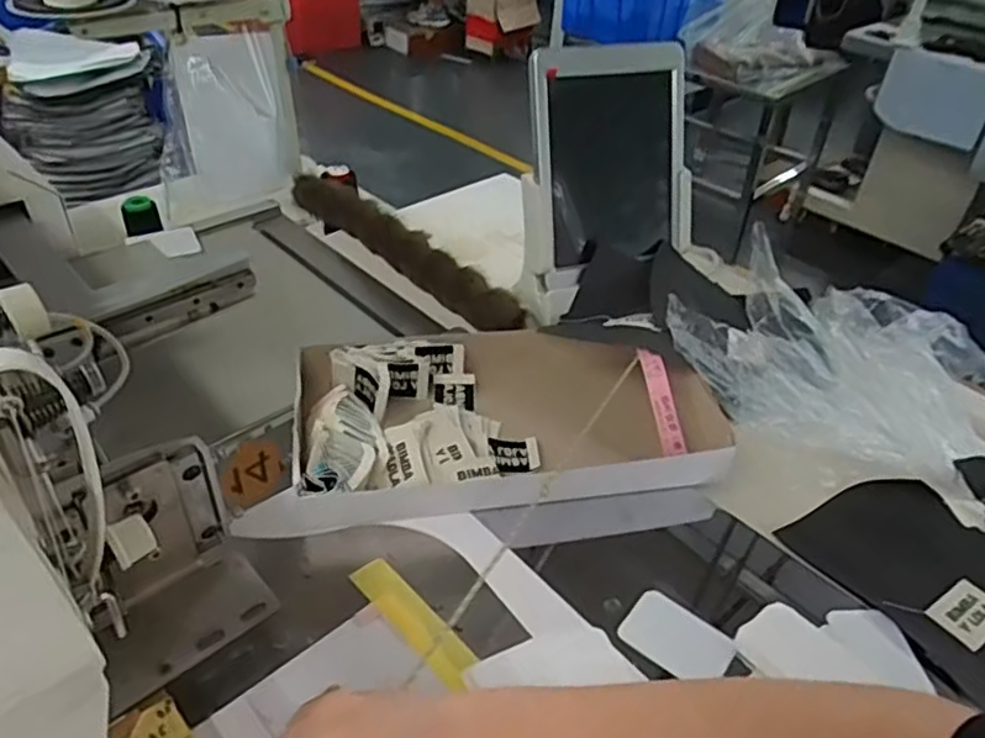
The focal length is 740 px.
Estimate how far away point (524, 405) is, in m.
0.543
